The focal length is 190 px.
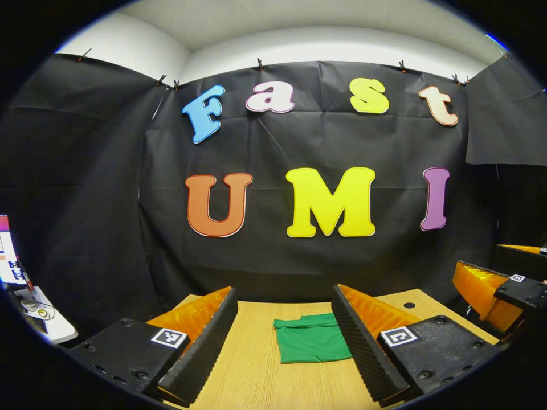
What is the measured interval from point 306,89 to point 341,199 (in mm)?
521

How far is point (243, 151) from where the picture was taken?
630 mm

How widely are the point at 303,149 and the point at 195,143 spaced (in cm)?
42.3

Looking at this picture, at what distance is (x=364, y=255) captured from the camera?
597mm

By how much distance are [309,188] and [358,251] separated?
323mm

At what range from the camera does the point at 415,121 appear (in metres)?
0.53

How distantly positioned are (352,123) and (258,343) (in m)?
0.89

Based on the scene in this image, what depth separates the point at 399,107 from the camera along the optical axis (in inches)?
20.92

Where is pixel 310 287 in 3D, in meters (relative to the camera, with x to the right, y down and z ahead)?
(0.136, 0.361, 0.627)

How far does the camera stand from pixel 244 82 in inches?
24.13

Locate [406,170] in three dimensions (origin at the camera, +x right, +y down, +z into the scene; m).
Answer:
(0.506, -0.154, 0.553)

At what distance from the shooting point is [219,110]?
628mm

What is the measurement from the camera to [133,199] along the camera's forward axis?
65.6 cm

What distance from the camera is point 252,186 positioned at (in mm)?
630
